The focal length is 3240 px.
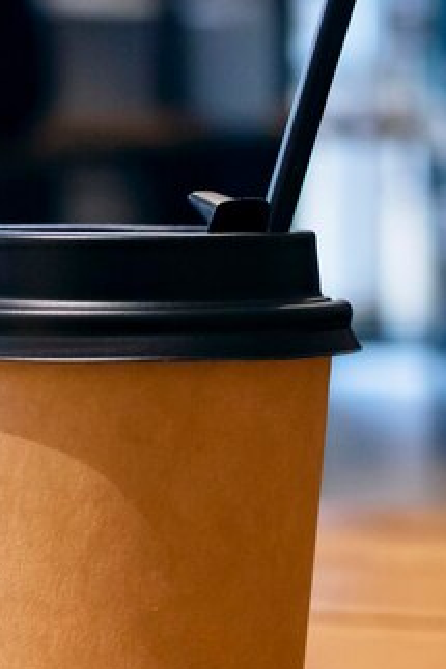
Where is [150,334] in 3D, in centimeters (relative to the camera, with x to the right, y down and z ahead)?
(-2, 0, 95)

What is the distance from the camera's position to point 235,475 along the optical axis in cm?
99

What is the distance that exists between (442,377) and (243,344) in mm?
9145

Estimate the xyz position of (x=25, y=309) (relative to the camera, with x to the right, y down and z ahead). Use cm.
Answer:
(-6, -1, 95)

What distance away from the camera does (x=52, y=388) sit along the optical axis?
3.18 ft

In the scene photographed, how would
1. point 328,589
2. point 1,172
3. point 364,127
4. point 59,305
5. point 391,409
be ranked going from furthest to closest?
point 364,127 → point 391,409 → point 1,172 → point 328,589 → point 59,305

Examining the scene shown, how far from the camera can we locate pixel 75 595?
3.23ft

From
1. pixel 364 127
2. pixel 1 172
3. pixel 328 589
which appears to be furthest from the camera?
pixel 364 127

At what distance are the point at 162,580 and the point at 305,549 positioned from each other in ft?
0.27

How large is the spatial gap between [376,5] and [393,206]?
82 cm

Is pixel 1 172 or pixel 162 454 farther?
pixel 1 172

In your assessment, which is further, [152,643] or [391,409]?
[391,409]

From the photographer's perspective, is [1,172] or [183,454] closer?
[183,454]

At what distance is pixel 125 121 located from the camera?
6511 mm

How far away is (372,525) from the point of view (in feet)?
6.36

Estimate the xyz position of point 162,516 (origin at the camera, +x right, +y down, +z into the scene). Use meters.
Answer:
(-0.02, 0.05, 0.98)

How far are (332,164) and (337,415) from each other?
188 inches

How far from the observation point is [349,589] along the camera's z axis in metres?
1.64

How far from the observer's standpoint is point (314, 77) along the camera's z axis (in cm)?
101

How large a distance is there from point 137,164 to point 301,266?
6.40 m

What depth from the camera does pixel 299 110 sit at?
102 cm

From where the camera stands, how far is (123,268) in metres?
0.96

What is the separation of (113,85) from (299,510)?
264 inches
